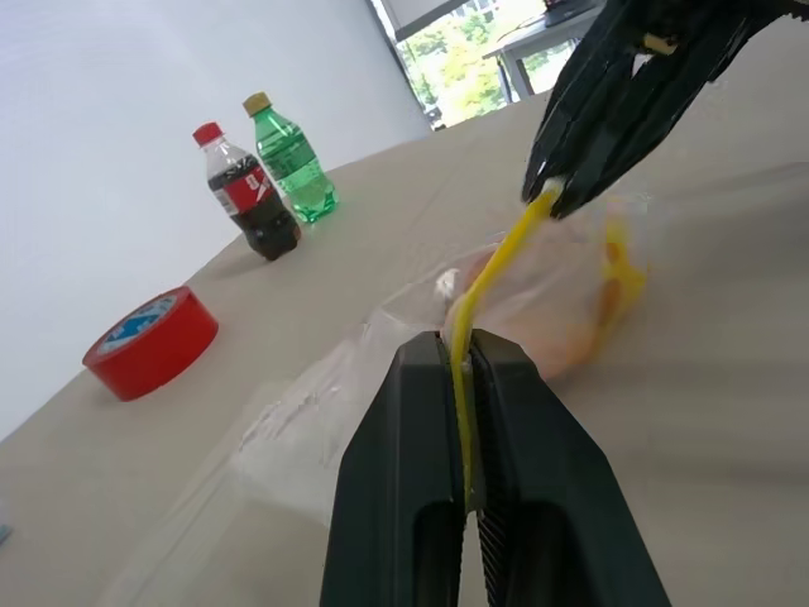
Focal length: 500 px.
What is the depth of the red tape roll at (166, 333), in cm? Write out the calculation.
Real size: about 10.7 cm
Opposite edges: (105, 382), (202, 305)
Apparent size = sqrt((202 - 105)^2 + (382 - 305)^2) = 124 px
Distance = focal length * real size / apparent size = 500 * 10.7 / 124 = 43.1 cm
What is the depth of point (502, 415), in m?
0.068
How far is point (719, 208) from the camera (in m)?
0.255
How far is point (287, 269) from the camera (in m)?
0.536
